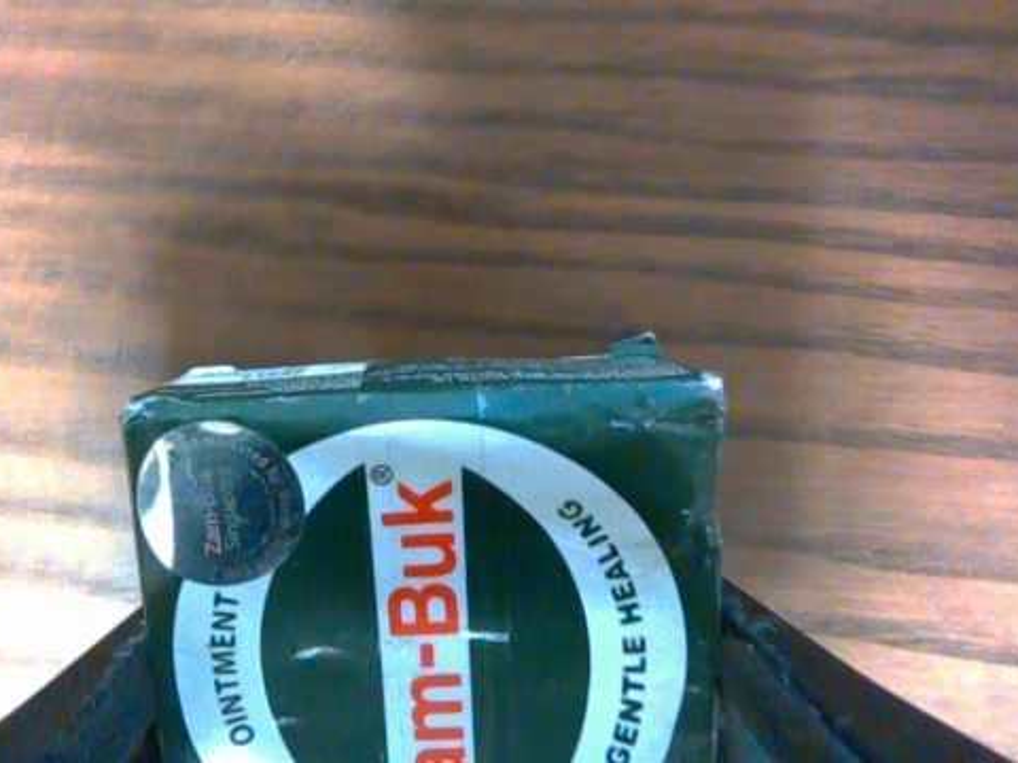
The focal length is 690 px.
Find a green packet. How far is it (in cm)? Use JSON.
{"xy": [429, 530], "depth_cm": 6.8}
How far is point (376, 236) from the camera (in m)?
0.092
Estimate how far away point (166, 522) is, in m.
0.069
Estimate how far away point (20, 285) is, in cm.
9.4
